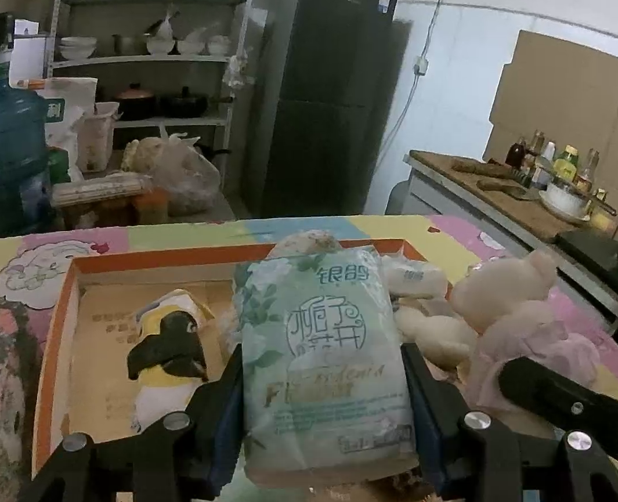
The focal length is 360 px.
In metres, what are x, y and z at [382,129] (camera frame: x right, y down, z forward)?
(0.434, -0.738, 2.033)

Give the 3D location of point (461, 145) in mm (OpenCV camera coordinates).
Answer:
(736, -521, 1573)

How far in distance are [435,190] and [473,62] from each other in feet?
2.87

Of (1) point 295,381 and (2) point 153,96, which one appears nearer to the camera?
(1) point 295,381

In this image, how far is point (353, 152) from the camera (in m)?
2.04

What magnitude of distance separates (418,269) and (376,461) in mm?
168

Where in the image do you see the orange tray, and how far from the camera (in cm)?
(58, 319), 17.9 cm

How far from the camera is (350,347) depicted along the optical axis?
0.10m

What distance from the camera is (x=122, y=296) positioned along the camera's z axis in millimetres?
240

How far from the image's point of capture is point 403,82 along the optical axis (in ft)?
6.06

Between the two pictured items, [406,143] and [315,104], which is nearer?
[315,104]

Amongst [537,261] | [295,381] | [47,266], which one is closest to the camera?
[295,381]

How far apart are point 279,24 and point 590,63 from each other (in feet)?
4.82

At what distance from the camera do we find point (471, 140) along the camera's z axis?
1.51 metres

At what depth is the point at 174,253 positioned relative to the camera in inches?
10.07

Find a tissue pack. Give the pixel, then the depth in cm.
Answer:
(326,353), 9.9 cm

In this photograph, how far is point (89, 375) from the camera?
17.9 cm

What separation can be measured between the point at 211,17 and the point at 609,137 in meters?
1.98

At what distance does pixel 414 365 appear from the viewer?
3.79 inches
